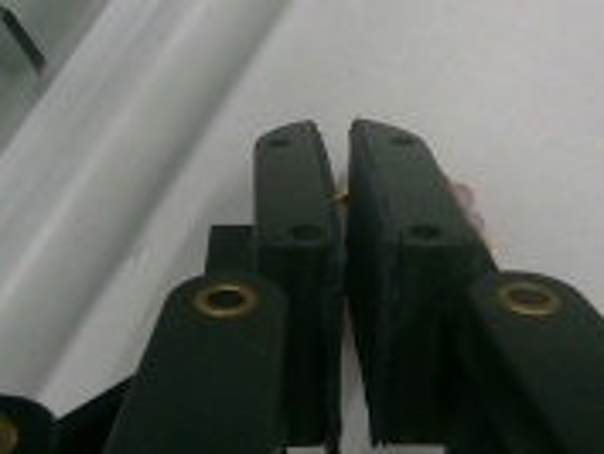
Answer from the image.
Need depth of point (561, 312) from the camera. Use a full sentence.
The estimated depth of point (561, 312) from the camera is 7 cm.
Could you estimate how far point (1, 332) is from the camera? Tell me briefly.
Measured from the camera, point (1, 332) is 11 cm away.
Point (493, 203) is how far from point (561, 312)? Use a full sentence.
The vector from point (561, 312) to point (493, 203) has a length of 4 cm.
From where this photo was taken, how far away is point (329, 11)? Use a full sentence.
From the viewpoint of this photo, point (329, 11) is 12 cm away.
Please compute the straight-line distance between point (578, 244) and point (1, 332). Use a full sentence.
The vector from point (578, 244) to point (1, 332) has a length of 9 cm.
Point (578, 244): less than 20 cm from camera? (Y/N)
Y
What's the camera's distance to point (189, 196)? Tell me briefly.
The range from the camera to point (189, 196) is 11 cm.
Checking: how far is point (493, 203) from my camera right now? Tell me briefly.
The camera depth at point (493, 203) is 11 cm.
